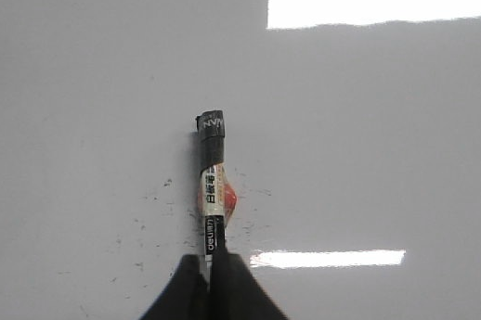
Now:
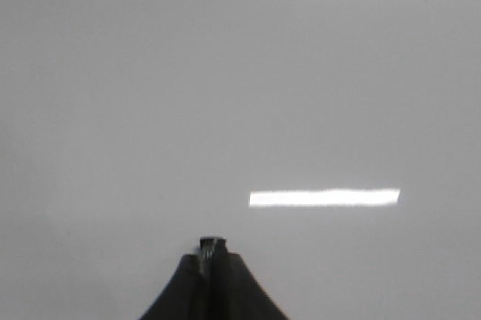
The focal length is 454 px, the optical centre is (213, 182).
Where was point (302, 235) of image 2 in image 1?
[310, 120]
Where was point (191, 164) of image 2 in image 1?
[185, 46]
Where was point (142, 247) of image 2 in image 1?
[128, 134]
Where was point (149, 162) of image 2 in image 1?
[137, 44]
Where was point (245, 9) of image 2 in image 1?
out of view
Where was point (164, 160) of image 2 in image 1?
[155, 42]
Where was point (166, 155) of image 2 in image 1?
[157, 37]
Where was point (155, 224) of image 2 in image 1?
[143, 109]
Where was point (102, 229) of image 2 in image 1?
[83, 115]
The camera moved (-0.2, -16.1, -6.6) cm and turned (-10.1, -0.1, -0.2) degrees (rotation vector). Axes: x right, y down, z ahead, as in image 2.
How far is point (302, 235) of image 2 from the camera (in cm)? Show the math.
Same point in image 1: (310, 120)
Lens distortion: small
With the camera's turn undone = (310, 120) rotated by (10.1, 0.1, 0.2) degrees = (315, 36)
Shift in y = 36 - 235 = -199 px
Pixels from centre = 36 - 182 = -146 px
Depth = (focal length · move down - pixels from centre · move ahead) / shift = (454 · (-16.1) - (-146) · (-6.6)) / (-199) = (-7309.4 - 963.6) / (-199) = -8273 / (-199) = 41.6 cm
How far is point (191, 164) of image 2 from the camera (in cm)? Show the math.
Same point in image 1: (185, 46)
Lens distortion: small
With the camera's turn undone = (185, 46) rotated by (10.1, 0.1, 0.2) degrees = (184, -47)
Shift in y = -47 - 164 = -211 px
Pixels from centre = -47 - 182 = -229 px
Depth = (focal length · move down - pixels from centre · move ahead) / shift = (454 · (-16.1) - (-229) · (-6.6)) / (-211) = (-7309.4 - 1511.4) / (-211) = -8820.8 / (-211) = 41.8 cm
